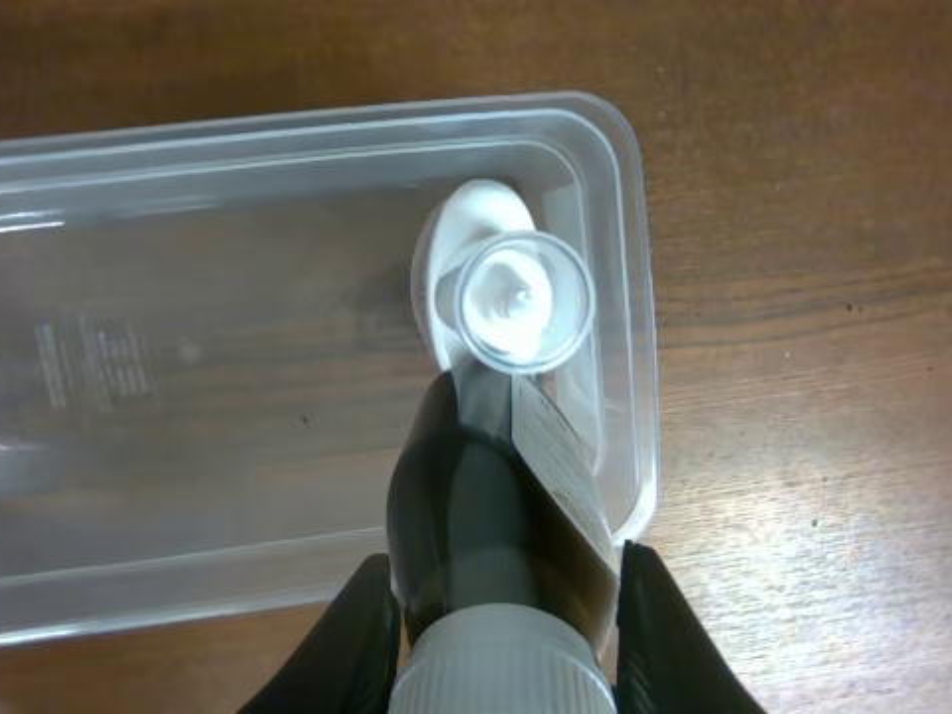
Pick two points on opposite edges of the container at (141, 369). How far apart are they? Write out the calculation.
Real size ≈ 21.0 cm
Edge pixels: (214, 123), (261, 607)
Apparent size = sqrt((261 - 214)^2 + (607 - 123)^2) = 486 px
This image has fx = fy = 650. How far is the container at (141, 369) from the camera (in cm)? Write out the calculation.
Distance from the camera = focal length * real size / apparent size = 650 * 21.0 / 486 = 28.1 cm
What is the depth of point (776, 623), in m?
0.317
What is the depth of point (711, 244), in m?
0.282
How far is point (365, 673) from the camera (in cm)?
6.5
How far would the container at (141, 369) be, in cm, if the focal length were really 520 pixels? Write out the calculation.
Distance from the camera = focal length * real size / apparent size = 520 * 21.0 / 486 = 22.5 cm
